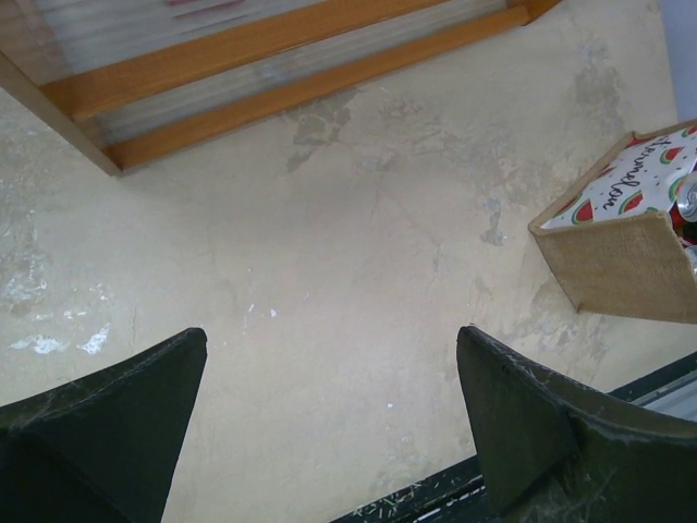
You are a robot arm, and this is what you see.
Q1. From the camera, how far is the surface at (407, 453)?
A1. About 0.471 m.

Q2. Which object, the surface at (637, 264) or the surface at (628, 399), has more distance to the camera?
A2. The surface at (628, 399).

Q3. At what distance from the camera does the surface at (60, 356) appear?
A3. About 0.359 m.

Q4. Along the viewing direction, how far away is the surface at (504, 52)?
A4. About 0.503 m.

